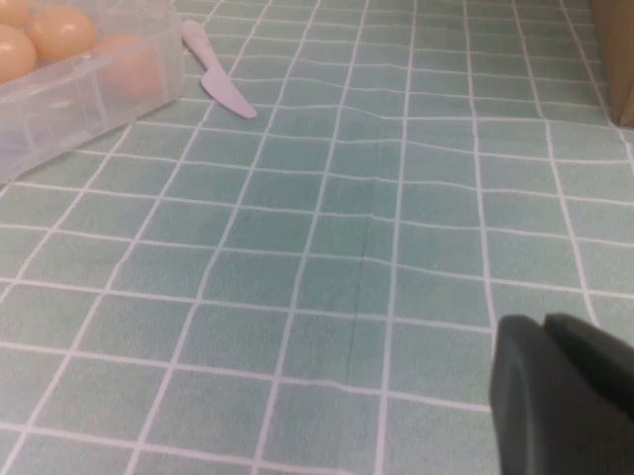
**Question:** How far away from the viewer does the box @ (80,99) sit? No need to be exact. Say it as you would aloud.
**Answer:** thirty-seven centimetres

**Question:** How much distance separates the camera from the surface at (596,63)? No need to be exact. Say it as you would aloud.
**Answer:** forty-nine centimetres

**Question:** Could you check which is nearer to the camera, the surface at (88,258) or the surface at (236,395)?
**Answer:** the surface at (236,395)

